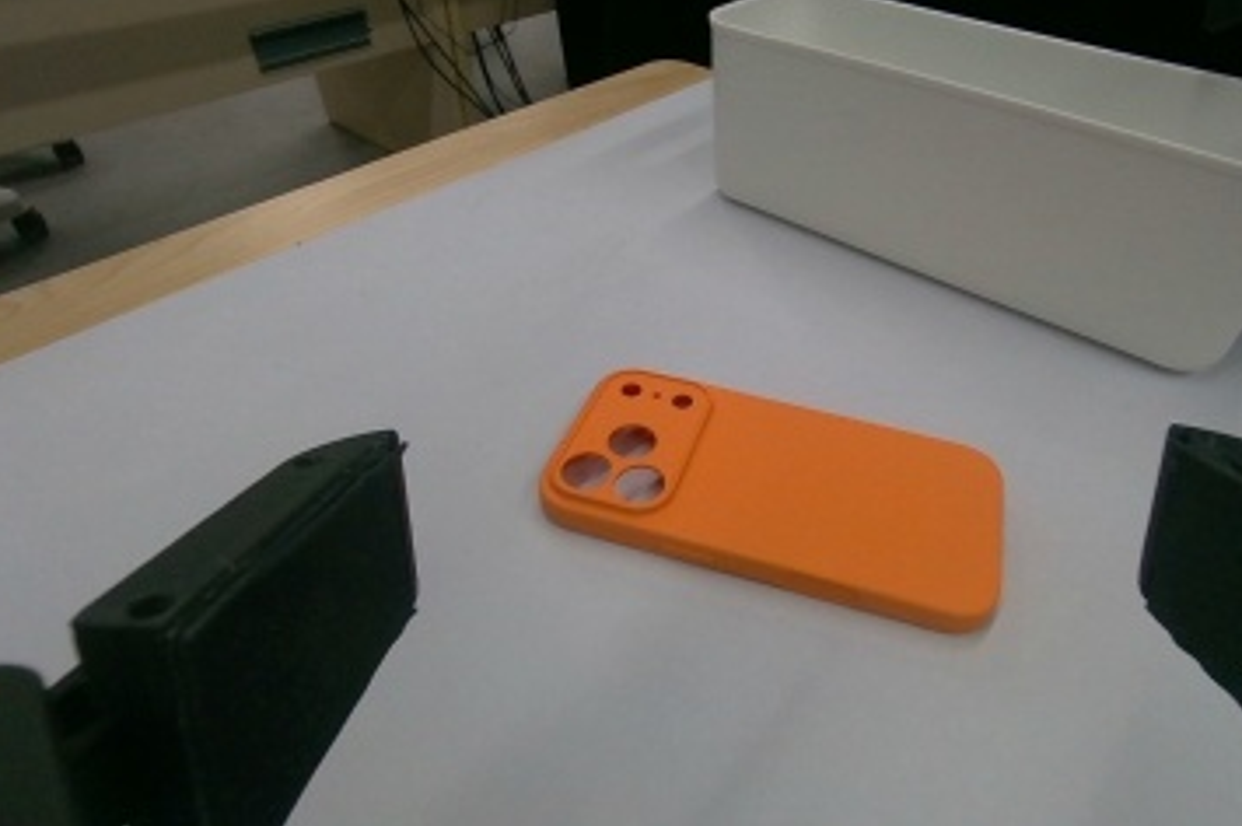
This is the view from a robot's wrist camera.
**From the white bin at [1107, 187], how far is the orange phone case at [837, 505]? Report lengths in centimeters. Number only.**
16.9

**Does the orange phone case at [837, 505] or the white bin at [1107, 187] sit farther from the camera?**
white bin

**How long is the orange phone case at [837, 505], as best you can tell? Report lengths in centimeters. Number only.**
14.8

